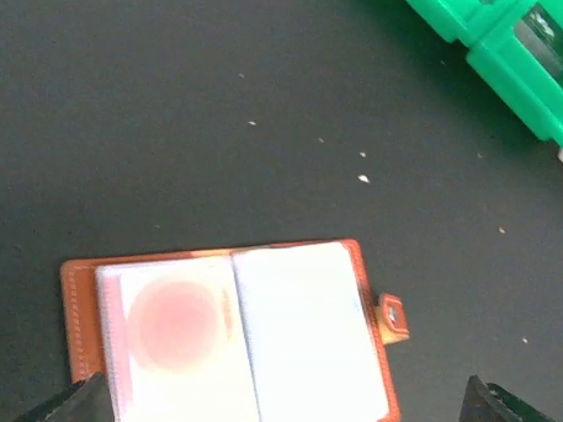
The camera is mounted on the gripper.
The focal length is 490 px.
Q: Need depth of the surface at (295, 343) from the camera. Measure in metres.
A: 0.234 metres
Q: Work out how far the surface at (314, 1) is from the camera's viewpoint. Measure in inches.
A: 13.7 inches
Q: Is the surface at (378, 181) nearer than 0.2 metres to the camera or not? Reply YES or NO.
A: NO
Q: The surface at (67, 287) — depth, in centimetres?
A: 20.2 centimetres
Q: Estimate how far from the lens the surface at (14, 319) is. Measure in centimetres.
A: 19.2 centimetres
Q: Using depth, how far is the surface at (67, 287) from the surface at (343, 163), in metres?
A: 0.176 metres
